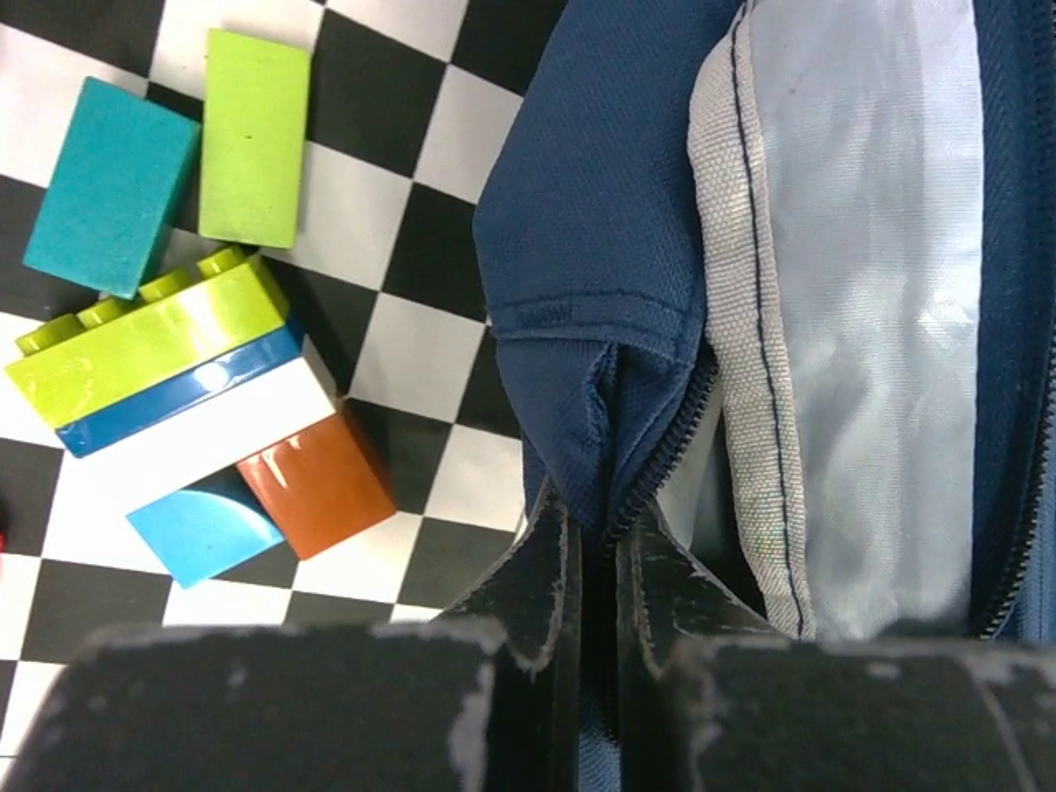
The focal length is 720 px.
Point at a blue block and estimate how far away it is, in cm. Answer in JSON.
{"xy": [114, 197], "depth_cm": 17.8}
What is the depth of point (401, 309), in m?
0.235
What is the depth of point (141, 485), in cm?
19.4
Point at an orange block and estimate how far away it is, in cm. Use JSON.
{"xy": [317, 479], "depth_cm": 21.0}
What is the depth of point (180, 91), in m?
0.195
